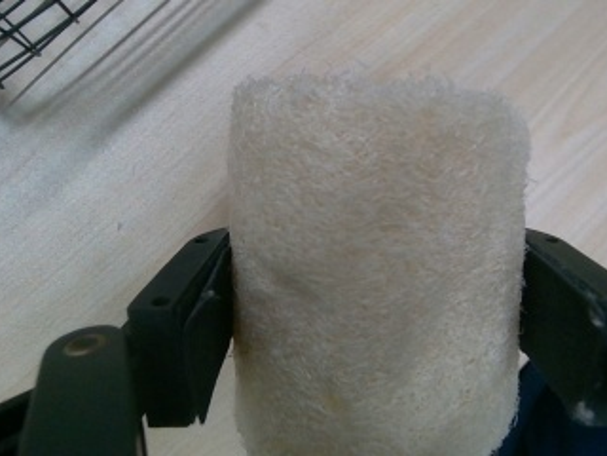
Where along the depth axis is the sponge located at (x=376, y=266), counting from the camera? Use cm.
About 7.0 cm.
depth check: pixel (x=552, y=360) vs pixel (x=135, y=211), which is farther
Pixel (x=135, y=211).
Estimate depth: pixel (x=372, y=344). Use cm.
7.1 cm.
From the camera, how far is pixel (x=367, y=426)? Use cm.
About 7.3 cm.
What depth would a depth sensor at the camera report for pixel (x=334, y=386)? Use cm.
Maybe 7.4 cm.
How far is the sponge located at (x=376, y=266) to pixel (x=135, y=211)? Use cm.
Around 9.3 cm, point to point.
Estimate the camera's range to pixel (x=505, y=333). Use cm.
I'd say 7.8 cm.
Estimate depth: pixel (x=439, y=247). Use cm.
Roughly 7.0 cm from the viewpoint.
